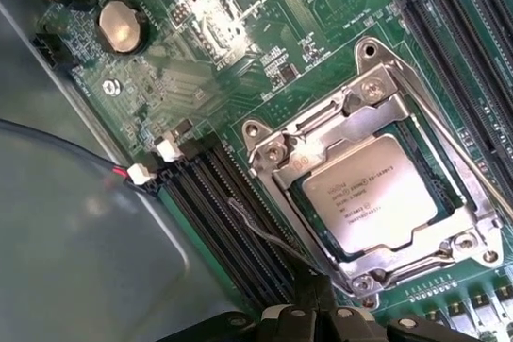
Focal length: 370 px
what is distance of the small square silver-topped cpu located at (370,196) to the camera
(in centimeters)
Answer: Approx. 14.7 centimeters.
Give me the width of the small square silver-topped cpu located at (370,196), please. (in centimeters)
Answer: Approx. 4.2 centimeters.
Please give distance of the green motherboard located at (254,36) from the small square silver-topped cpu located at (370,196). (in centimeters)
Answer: Approx. 7.8 centimeters.
